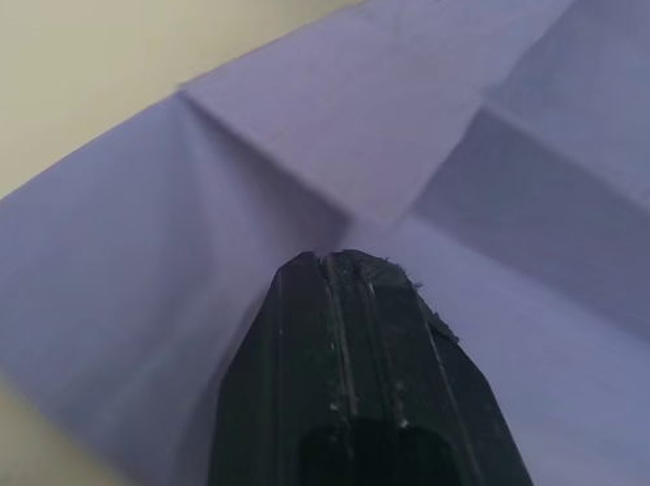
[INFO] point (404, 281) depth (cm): 7.7
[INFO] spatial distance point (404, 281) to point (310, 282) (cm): 1.4
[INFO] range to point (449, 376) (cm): 6.4
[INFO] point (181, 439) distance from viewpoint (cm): 7.5
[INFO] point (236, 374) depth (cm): 6.6
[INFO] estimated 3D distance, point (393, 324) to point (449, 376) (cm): 0.9
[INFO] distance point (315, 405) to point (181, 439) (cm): 2.9
